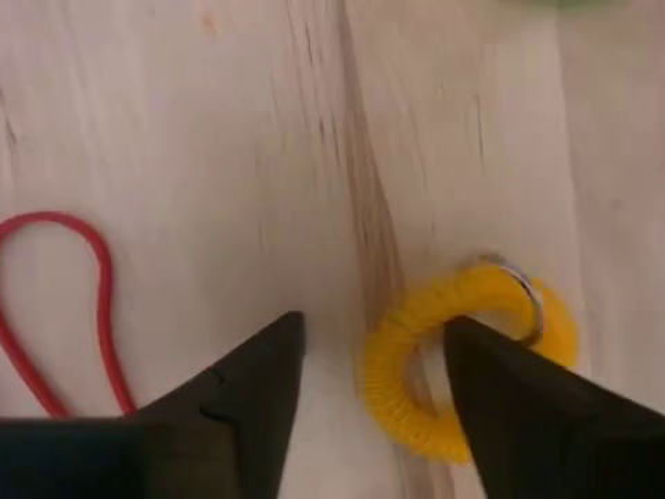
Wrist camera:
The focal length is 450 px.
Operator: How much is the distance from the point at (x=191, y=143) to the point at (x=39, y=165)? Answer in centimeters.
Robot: 3.3
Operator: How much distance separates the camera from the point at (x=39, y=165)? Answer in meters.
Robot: 0.098
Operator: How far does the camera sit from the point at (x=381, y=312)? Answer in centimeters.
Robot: 10.7
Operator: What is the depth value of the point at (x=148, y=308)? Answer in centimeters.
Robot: 10.4
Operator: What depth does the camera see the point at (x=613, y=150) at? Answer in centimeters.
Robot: 10.3
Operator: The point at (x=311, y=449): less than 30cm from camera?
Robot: Yes.
